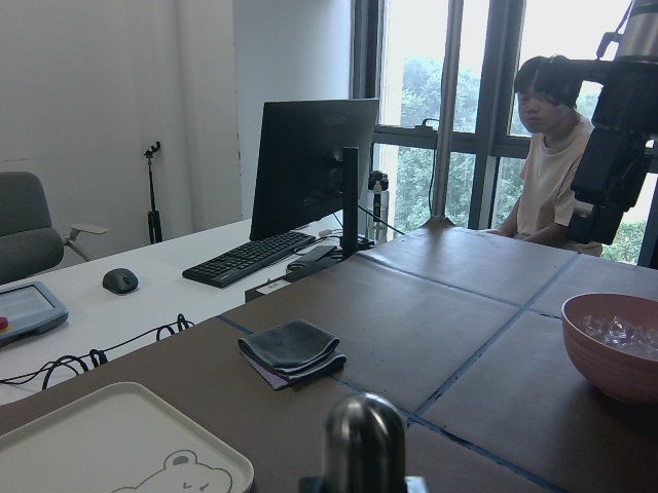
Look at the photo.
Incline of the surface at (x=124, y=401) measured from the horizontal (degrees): 1
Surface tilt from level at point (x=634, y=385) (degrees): 73
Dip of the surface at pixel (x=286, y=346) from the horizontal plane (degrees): 1
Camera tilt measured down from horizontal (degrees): 20
